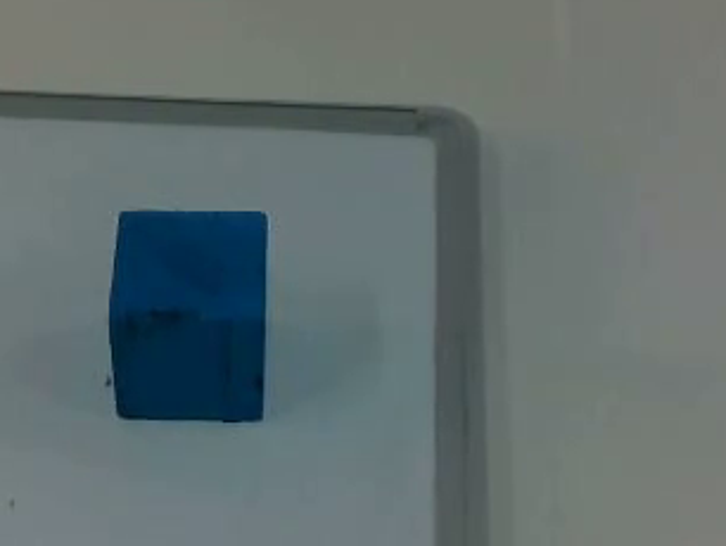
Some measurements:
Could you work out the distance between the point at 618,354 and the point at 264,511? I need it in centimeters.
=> ~14 cm
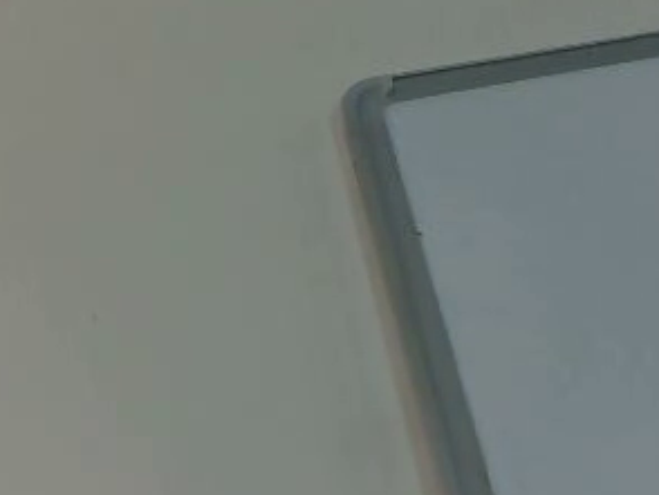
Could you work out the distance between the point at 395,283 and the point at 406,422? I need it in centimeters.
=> ~7 cm
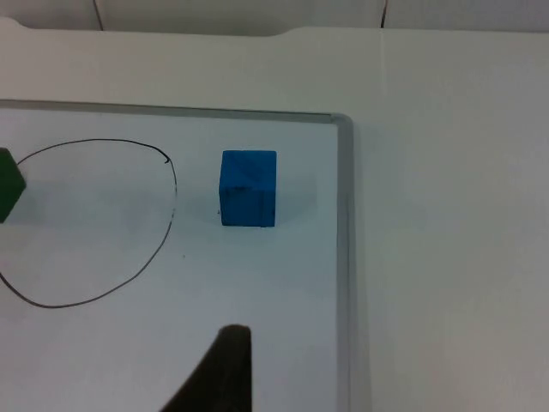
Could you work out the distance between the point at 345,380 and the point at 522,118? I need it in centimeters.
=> ~38 cm
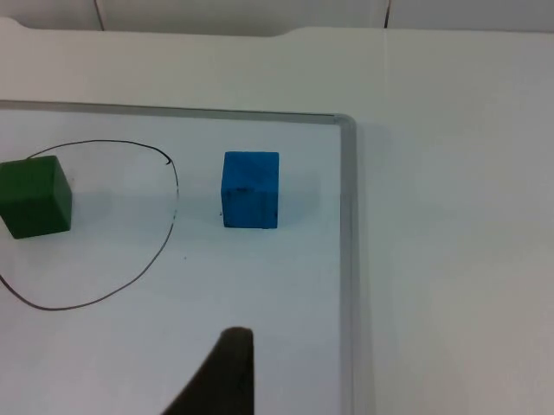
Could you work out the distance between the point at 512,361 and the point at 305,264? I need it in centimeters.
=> ~17 cm
